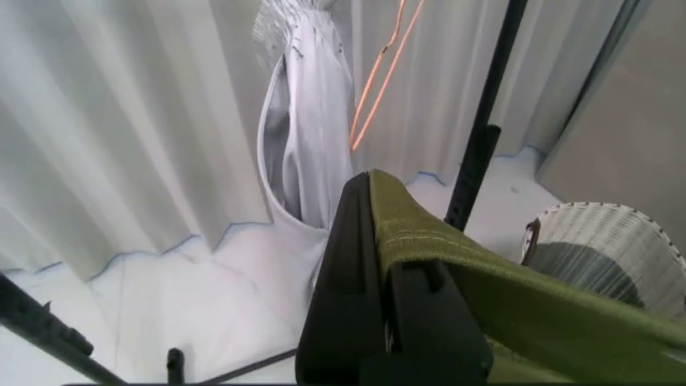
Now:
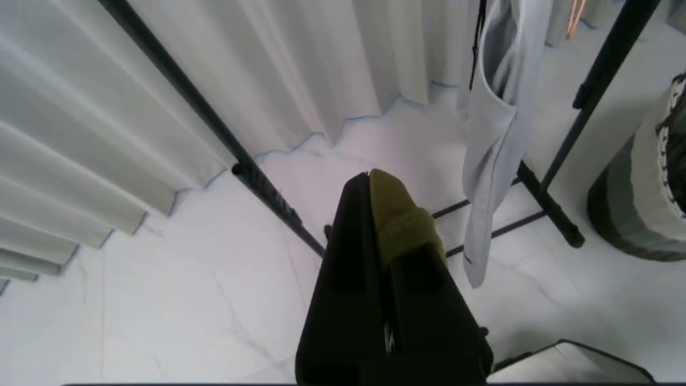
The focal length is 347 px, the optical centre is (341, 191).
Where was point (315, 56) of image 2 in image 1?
[197, 153]
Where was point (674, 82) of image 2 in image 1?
[527, 229]
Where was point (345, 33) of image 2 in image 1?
[232, 136]
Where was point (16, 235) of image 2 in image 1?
out of view
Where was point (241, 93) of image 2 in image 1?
[102, 179]
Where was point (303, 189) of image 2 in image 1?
[163, 300]
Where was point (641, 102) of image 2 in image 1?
[520, 243]
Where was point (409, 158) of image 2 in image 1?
[292, 276]
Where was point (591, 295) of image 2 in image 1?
out of view
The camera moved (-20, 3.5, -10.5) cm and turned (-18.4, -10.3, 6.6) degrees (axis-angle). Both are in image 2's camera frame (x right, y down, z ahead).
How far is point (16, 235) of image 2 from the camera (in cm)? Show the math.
Same point in image 1: out of view, so can't triangulate
Depth by eye: about 129.3 cm
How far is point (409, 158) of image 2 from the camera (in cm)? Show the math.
Same point in image 1: (292, 276)
Lens distortion: small
Corrected for the turn = (292, 276) rotated by (18.4, 10.3, -6.6) degrees = (359, 164)
Disparity in x = 359 - 409 = -50 px
Pixels from centre = 359 - 341 = 18 px
Depth = (focal length * move right - pixels from centre * move ahead) / disparity = (347 * (-20) - 18 * (-10.5)) / (-50) = (-6940 - (-189)) / (-50) = -6751 / (-50) = 135.0 cm
